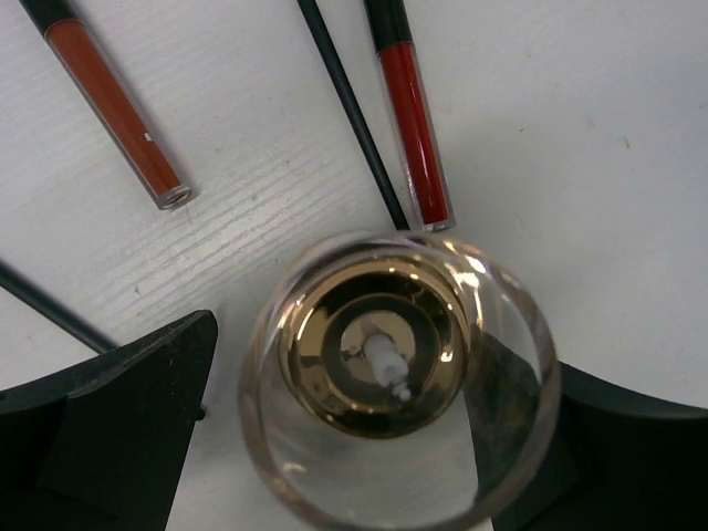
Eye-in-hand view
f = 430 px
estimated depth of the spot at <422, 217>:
6 in
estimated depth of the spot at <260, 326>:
6 in
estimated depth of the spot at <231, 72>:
6 in
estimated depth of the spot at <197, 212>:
6 in
